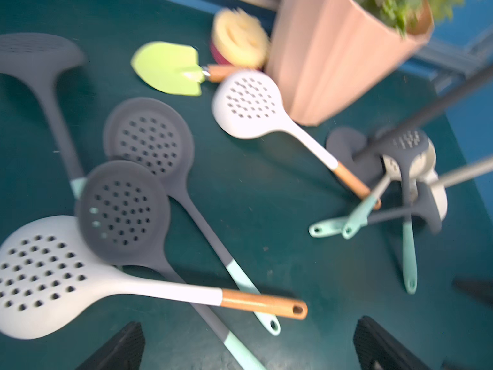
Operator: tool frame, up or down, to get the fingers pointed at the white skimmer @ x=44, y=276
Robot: Go down.
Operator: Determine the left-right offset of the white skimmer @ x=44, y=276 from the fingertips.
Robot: About 17.7 centimetres to the left, I think.
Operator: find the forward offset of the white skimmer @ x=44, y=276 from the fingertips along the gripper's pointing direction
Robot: About 7.7 centimetres.
